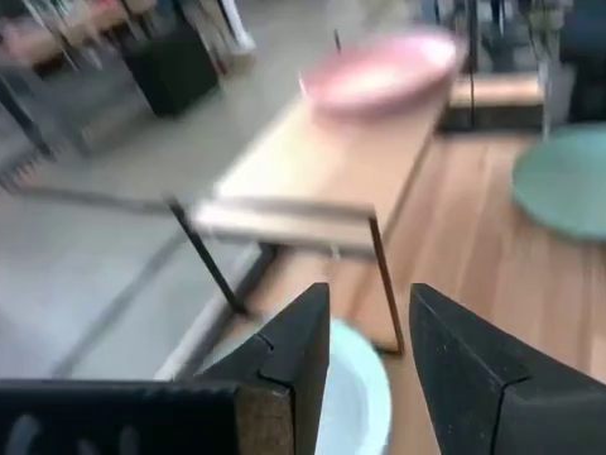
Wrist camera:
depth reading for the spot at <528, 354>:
0.06 m
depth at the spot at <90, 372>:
1.62 m
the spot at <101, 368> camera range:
1.62 m
